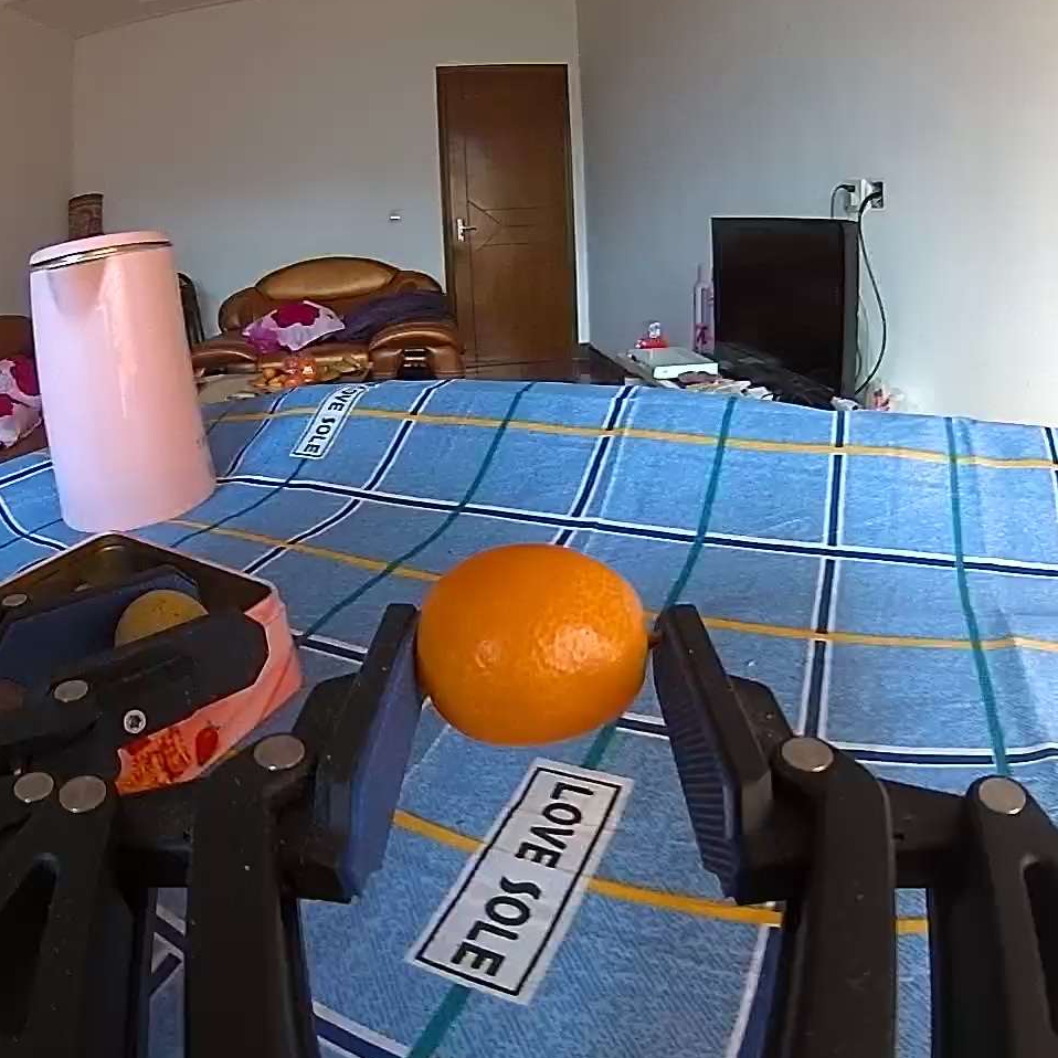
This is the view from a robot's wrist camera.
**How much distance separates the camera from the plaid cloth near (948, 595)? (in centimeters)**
30.5 cm

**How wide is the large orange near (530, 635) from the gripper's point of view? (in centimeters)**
3.8 cm

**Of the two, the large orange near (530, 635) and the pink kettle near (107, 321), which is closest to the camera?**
The large orange

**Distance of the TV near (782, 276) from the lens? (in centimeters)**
174.5 cm

